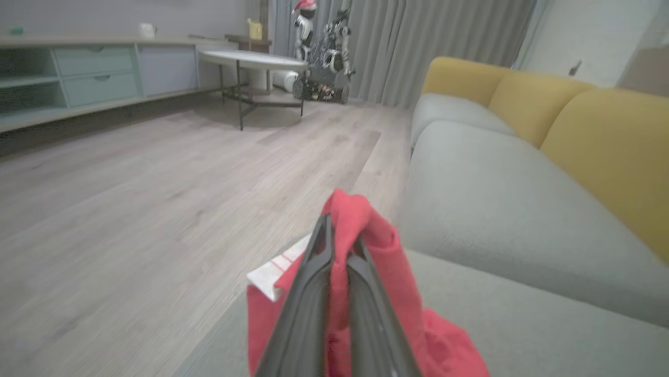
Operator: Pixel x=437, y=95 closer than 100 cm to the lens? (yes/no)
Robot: no
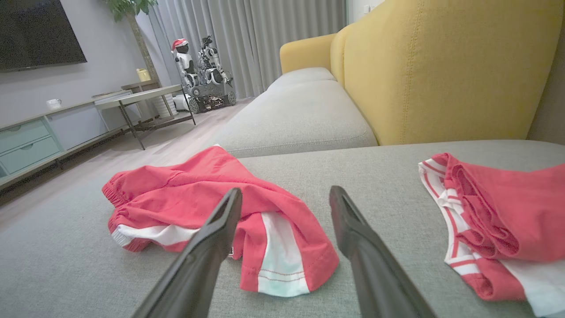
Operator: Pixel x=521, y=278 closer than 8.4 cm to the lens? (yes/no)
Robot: no
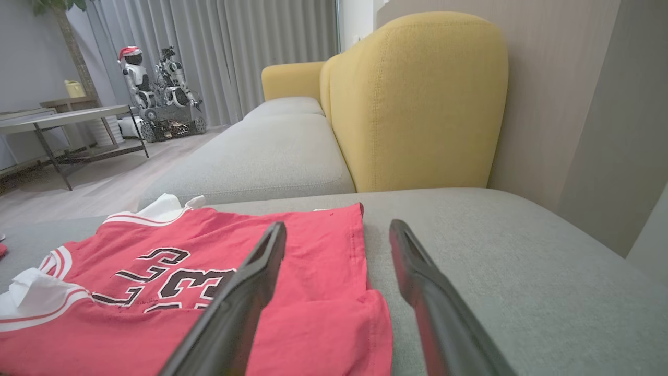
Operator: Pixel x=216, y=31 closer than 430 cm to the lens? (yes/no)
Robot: yes
